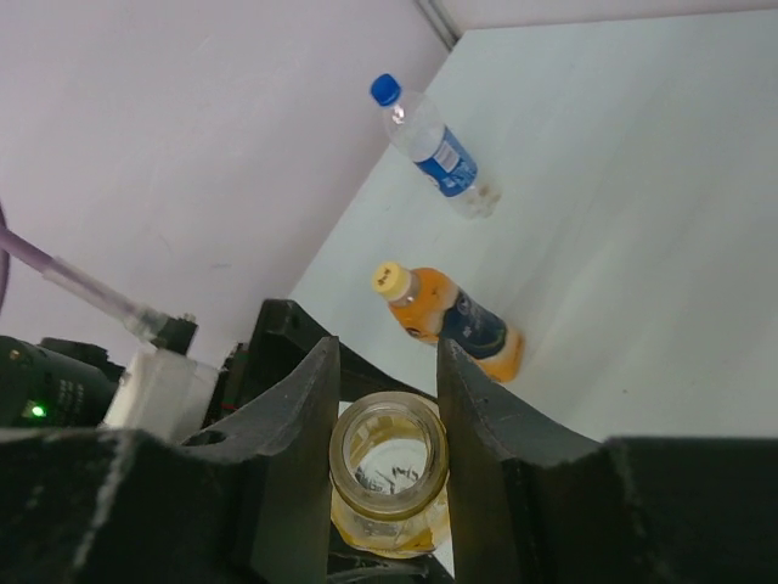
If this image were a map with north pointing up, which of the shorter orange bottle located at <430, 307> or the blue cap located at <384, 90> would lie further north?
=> the blue cap
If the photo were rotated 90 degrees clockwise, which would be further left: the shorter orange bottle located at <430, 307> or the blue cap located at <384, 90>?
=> the shorter orange bottle
